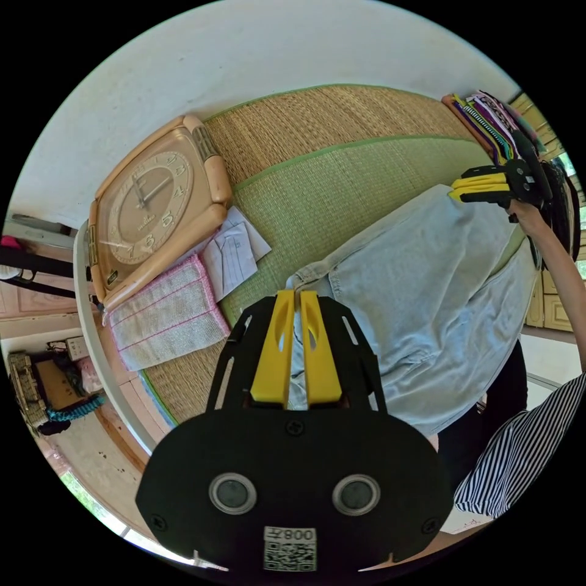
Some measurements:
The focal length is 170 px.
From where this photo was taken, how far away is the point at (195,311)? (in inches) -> approx. 9.4 in
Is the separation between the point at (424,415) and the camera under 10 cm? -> no
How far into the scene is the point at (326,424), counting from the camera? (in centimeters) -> approx. 4.7 cm
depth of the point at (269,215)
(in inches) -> approx. 9.9 in
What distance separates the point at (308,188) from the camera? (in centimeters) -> approx. 25.1 cm
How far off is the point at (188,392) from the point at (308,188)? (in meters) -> approx. 0.422 m
